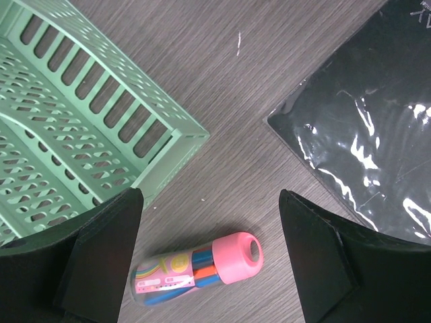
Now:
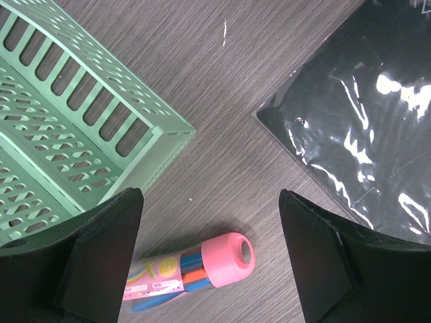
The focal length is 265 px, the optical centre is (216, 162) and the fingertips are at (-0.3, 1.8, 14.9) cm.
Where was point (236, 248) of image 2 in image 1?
[245, 247]
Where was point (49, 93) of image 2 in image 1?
[73, 97]
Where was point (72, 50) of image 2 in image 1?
[100, 58]
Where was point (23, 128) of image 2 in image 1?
[51, 129]
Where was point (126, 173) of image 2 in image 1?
[145, 173]
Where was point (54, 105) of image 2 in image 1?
[78, 108]
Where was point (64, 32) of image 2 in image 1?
[92, 42]
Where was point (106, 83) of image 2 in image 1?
[129, 87]
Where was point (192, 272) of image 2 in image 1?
[203, 268]
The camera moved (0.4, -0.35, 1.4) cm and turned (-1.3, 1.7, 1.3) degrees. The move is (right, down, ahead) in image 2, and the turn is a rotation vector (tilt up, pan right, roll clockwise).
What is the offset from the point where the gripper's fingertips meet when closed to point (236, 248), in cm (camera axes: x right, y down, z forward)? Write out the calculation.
Same point in image 1: (245, 247)
Lens distortion: small
With the camera's turn undone = (245, 247) rotated by (1.3, -1.7, -1.3) degrees = (239, 240)
Shift in y = 240 - 248 = -8 px, too small to triangulate
Depth by eye ≈ 23.4 cm
Right of the camera = (x - centre x) × depth / focal length = (236 - 216) × 23.4 / 265 = 1.8 cm
Down from the camera = (y - centre y) × depth / focal length = (248 - 162) × 23.4 / 265 = 7.6 cm
Offset = (right, down, depth) - fingertips = (1.8, 7.6, 23.4) - (-0.3, 1.8, 14.9) = (2.1, 5.8, 8.5) cm
Between the fingers? no
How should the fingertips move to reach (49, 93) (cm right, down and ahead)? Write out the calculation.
Same point in image 1: (73, 97)
Lens distortion: small, but the shift is too small to rely on once the turn is undone
Depth by eye ≈ 27.1 cm
Right of the camera ≈ -17.3 cm
Down from the camera ≈ -7.2 cm
Offset = (right, down, depth) - fingertips = (-17.3, -7.2, 27.1) - (-0.3, 1.8, 14.9) = (-17.0, -9.0, 12.2) cm
Between the fingers? no
